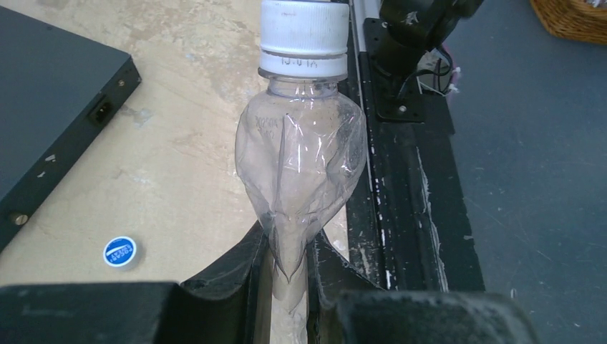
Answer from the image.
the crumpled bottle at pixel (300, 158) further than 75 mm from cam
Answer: Yes.
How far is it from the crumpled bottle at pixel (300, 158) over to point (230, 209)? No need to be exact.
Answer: 252 mm.
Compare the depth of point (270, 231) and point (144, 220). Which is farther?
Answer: Point (144, 220).
